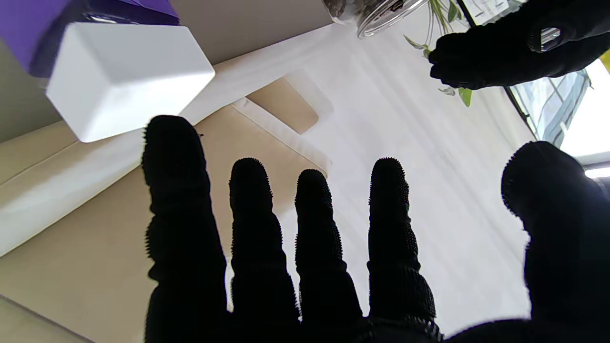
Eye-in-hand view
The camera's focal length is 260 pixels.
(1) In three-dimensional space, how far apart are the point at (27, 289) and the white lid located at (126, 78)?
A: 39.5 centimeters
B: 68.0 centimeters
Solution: A
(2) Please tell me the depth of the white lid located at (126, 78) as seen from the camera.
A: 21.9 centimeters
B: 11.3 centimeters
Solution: B
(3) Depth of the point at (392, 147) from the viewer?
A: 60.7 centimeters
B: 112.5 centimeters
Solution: A
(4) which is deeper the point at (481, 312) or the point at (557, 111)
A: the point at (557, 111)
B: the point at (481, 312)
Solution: A
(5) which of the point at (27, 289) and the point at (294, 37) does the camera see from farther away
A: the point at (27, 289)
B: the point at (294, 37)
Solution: B
